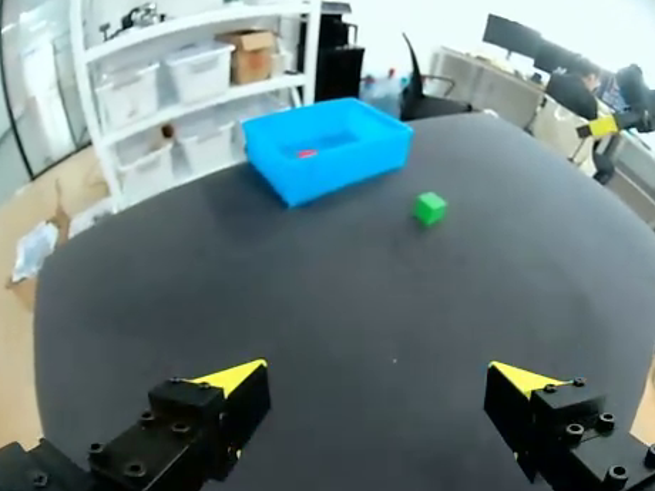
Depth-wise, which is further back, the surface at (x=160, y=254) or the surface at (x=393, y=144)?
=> surface at (x=393, y=144)
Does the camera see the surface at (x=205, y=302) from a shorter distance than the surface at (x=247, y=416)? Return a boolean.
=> False
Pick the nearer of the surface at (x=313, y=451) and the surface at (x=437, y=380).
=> surface at (x=313, y=451)
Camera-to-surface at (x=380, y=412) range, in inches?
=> 9.0
